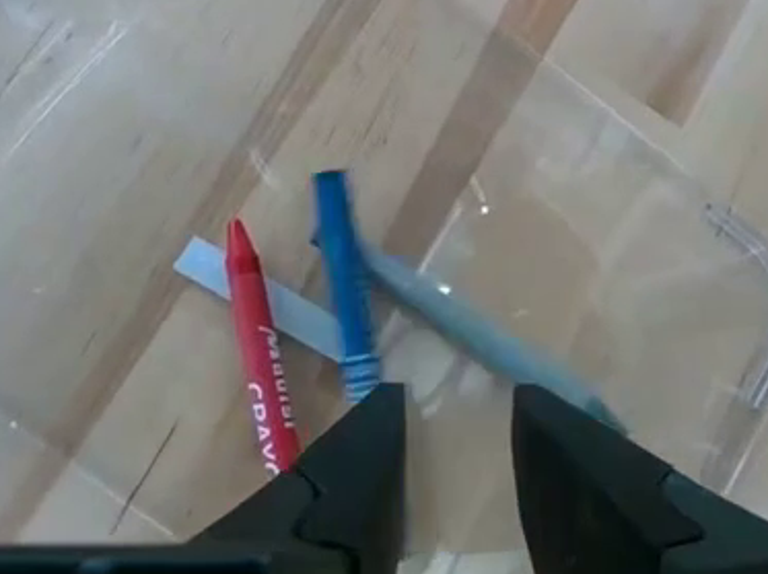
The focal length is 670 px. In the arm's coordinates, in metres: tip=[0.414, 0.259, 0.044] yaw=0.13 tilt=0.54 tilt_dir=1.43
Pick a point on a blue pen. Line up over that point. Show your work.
Blue pen: at (359, 365)
Where the gripper would land: (417, 417)
Error right in the image ≈ -0.015 m
Error up in the image ≈ 0.012 m
Image right, in the arm's axes = (cos(yaw), sin(yaw)) = (cos(0.13), sin(0.13)) = (0.992, 0.130)
Image up, in the arm's axes = (-sin(yaw), cos(yaw)) = (-0.130, 0.992)
Move = error right * image right + error up * image up = -0.015 * (0.992, 0.130) + 0.012 * (-0.130, 0.992) = (-0.016, 0.010) m
New position = tip + move = (0.414, 0.259) + (-0.016, 0.010) = (0.398, 0.269) m
Distance to move = sqrt((-0.016)^2 + 0.010^2) = 0.019 m
Lined up before moving (within 0.02 m)? 0.019 < 0.02, so yes
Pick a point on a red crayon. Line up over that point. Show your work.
Red crayon: at (254, 326)
Where the gripper would land: (417, 417)
Error right in the image ≈ -0.039 m
Error up in the image ≈ 0.020 m
Image right, in the arm's axes = (cos(yaw), sin(yaw)) = (cos(0.13), sin(0.13)) = (0.992, 0.130)
Image up, in the arm's axes = (-sin(yaw), cos(yaw)) = (-0.130, 0.992)
Move = error right * image right + error up * image up = -0.039 * (0.992, 0.130) + 0.020 * (-0.130, 0.992) = (-0.041, 0.015) m
New position = tip + move = (0.414, 0.259) + (-0.041, 0.015) = (0.373, 0.274) m
Distance to move = sqrt((-0.041)^2 + 0.015^2) = 0.044 m
Lined up before moving (within 0.02 m)? 0.044 >= 0.02, so no
